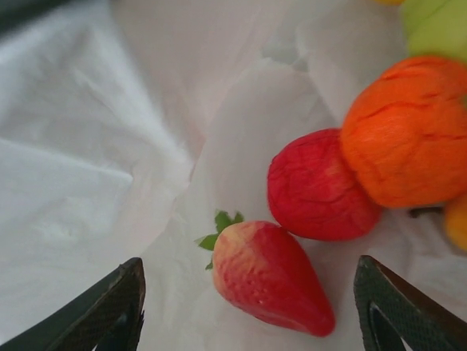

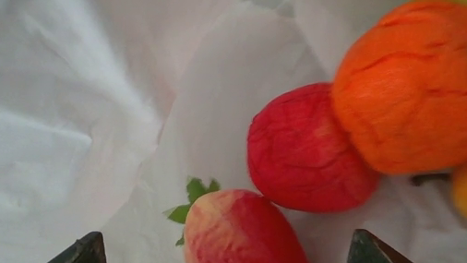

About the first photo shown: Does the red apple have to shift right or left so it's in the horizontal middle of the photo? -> left
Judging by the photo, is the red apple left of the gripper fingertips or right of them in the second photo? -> right
